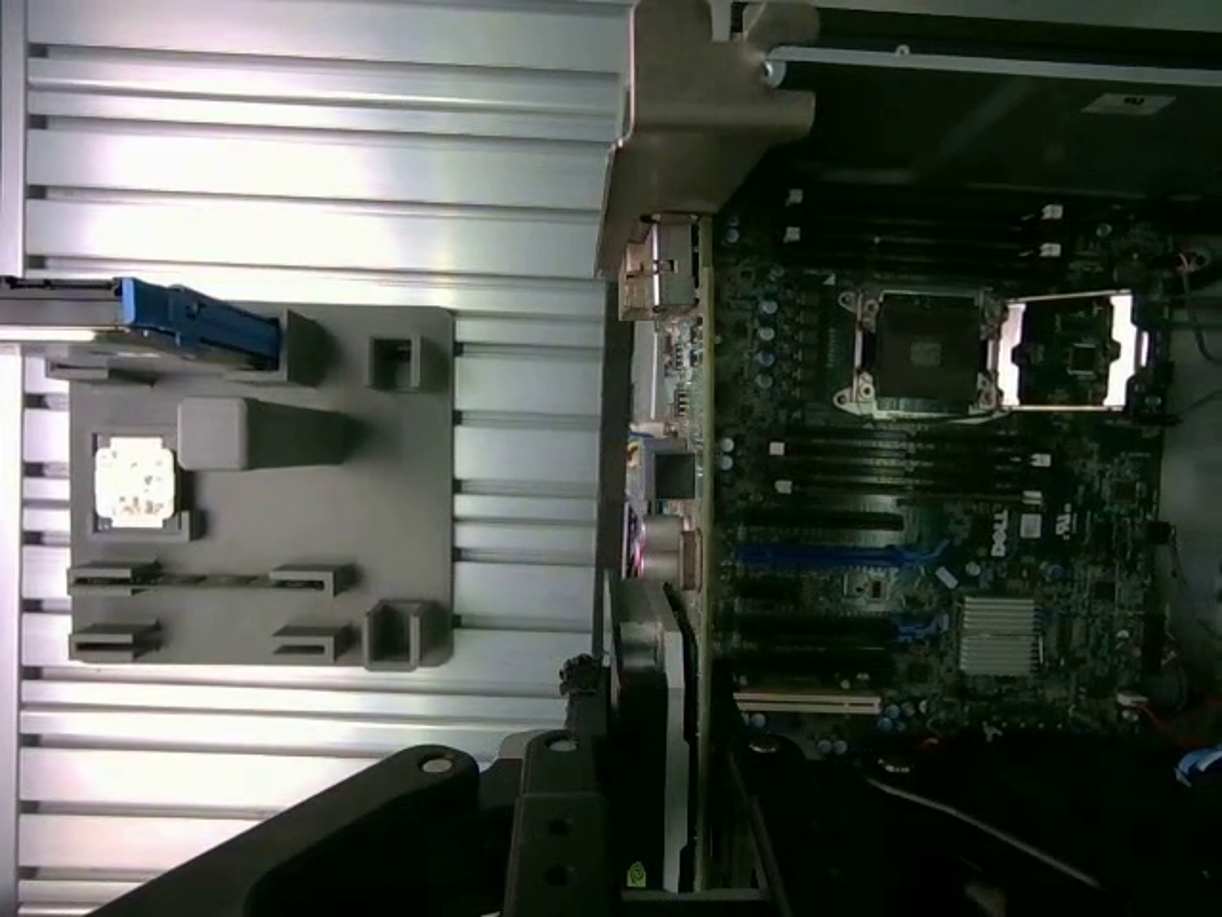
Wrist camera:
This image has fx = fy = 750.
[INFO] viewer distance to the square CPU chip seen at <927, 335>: 0.420 m
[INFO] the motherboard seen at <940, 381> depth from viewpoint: 0.421 m
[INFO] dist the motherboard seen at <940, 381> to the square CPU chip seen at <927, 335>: 0.027 m
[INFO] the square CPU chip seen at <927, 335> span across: 0.061 m
